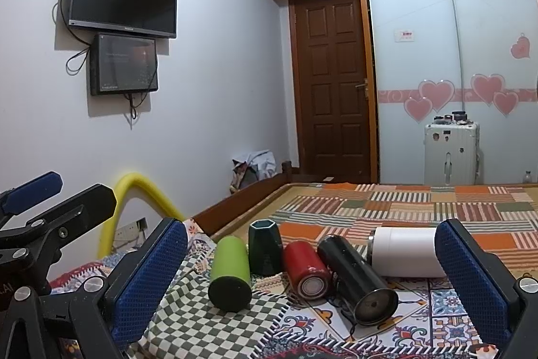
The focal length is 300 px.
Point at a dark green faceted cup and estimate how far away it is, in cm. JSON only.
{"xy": [265, 245], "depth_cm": 48.8}
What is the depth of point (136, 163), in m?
1.37
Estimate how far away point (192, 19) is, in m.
1.76
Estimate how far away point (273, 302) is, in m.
0.40
